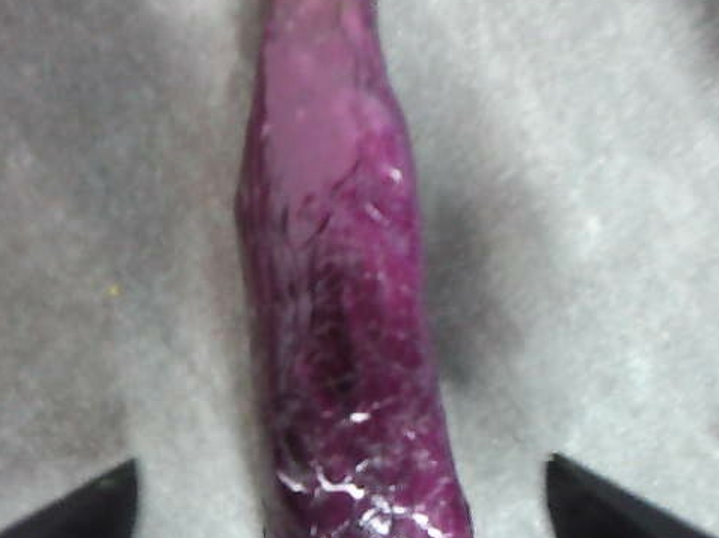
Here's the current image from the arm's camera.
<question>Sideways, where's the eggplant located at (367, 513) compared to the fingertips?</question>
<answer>right: 0.4 cm</answer>
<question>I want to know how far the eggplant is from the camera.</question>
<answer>11.9 cm</answer>
